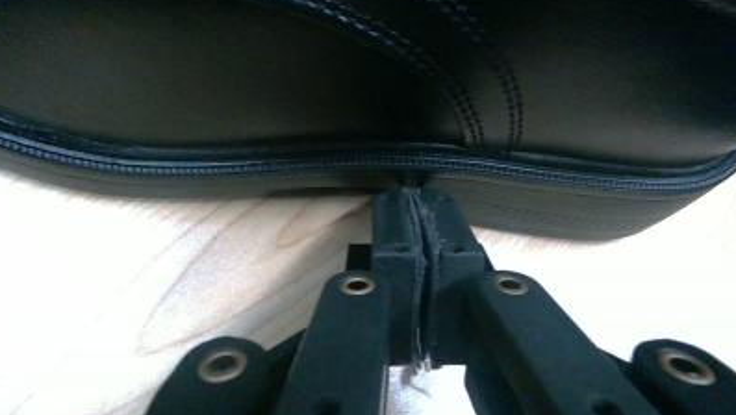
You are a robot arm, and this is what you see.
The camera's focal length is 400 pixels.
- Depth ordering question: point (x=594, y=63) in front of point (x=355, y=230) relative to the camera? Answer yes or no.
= Yes.
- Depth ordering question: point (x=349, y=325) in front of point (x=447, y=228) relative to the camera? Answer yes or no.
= Yes.
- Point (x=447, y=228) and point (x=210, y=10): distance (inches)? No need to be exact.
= 3
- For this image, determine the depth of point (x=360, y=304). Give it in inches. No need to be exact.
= 3
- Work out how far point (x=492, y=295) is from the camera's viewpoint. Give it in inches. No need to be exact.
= 3
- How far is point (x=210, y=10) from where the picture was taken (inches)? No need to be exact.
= 3
